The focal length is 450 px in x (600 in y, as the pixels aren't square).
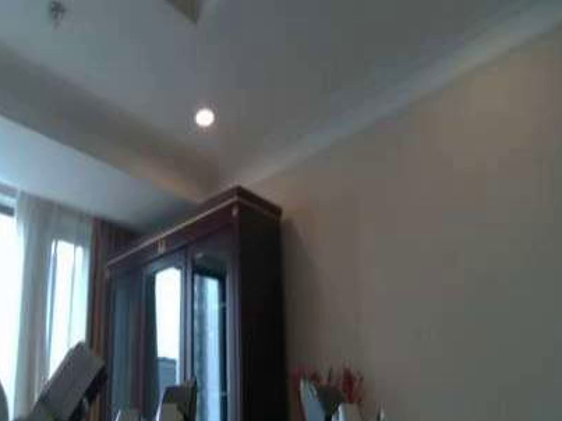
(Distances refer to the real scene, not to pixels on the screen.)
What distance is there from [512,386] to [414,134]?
42.09 inches

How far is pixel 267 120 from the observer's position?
119.77 inches

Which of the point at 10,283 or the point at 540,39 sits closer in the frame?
the point at 540,39

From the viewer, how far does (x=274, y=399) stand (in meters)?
2.638

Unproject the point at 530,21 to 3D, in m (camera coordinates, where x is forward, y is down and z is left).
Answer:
(2.326, -0.654, -1.149)

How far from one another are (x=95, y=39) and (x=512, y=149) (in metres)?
2.087

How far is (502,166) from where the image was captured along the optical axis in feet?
7.454

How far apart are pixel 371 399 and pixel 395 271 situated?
52.4 centimetres

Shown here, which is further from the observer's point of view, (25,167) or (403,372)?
(25,167)

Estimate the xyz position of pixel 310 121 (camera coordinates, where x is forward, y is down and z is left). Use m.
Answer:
(3.020, -0.424, -0.175)

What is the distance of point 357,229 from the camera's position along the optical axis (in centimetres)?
269.3

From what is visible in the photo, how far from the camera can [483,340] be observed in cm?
216.3

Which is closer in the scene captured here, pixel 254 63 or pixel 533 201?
pixel 533 201

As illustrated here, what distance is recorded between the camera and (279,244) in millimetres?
2967

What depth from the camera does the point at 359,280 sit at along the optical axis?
2616 millimetres

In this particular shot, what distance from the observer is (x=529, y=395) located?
2008 mm

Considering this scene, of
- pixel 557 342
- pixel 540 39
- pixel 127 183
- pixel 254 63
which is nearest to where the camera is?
pixel 557 342

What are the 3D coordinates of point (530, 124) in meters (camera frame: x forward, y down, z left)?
(2.238, -0.285, -1.119)

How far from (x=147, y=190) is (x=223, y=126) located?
66.4 centimetres

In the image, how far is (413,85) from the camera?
2.650 metres

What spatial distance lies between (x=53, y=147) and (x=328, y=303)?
180.0 cm

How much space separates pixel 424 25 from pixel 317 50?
0.542 m

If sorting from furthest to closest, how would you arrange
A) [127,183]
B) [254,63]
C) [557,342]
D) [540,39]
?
[127,183] > [254,63] > [540,39] > [557,342]
